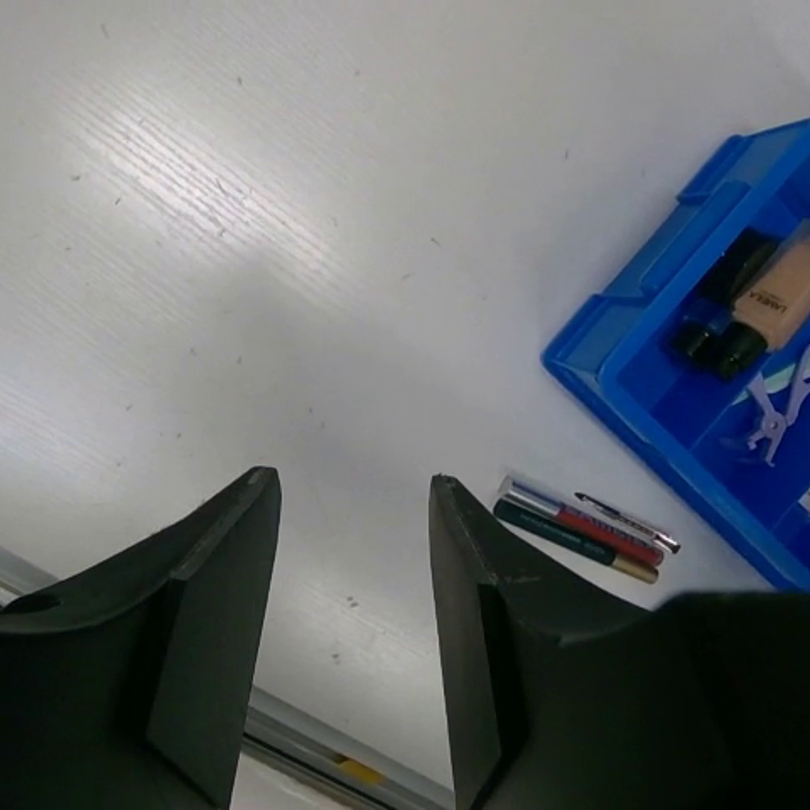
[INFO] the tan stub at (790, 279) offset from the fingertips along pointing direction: 20.8 cm
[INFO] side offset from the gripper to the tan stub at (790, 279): 23.4 cm to the right
